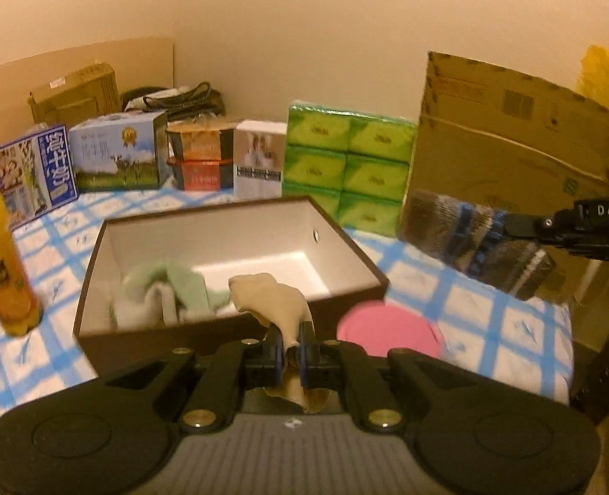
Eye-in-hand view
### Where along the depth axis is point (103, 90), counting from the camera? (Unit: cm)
110.1 centimeters

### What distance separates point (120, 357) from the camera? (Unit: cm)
25.9 centimeters

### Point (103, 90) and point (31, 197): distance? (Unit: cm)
80.4 centimeters

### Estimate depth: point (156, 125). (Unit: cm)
73.2 centimeters

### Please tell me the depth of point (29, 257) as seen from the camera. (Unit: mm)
487 millimeters

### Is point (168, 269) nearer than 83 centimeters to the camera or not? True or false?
true

